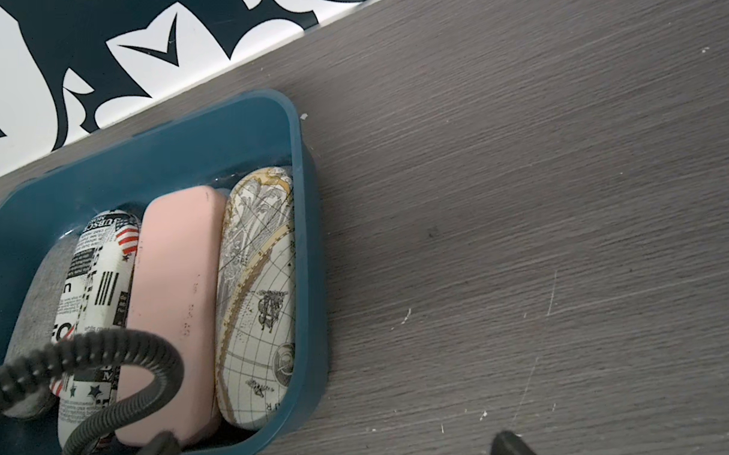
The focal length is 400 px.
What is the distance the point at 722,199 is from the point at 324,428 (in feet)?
0.921

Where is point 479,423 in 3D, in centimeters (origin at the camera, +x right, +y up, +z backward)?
(6.8, -10.9, -24.7)

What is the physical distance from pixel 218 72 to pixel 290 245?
0.331 m

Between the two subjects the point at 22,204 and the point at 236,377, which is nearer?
the point at 236,377

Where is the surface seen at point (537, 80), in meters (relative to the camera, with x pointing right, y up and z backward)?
(0.136, 0.109, -0.327)

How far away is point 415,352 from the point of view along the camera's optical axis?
0.901ft

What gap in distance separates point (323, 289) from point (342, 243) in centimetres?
5.4

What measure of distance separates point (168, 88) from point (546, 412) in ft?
1.693

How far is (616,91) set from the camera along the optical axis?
30.1cm

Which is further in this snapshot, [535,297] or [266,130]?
[266,130]

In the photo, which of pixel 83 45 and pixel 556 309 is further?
pixel 83 45

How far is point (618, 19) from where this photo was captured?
0.324 m

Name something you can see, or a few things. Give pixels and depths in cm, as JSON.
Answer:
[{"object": "pink case", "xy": [171, 307], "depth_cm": 26.5}, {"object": "flag-print case", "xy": [98, 282], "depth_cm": 28.9}, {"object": "map-print case", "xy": [257, 294], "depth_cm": 24.5}]

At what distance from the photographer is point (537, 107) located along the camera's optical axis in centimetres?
31.7

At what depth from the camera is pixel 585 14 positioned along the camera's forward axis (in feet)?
1.106

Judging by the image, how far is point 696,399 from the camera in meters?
0.220

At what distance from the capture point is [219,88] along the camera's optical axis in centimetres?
45.9

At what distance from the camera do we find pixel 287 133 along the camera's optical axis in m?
0.333
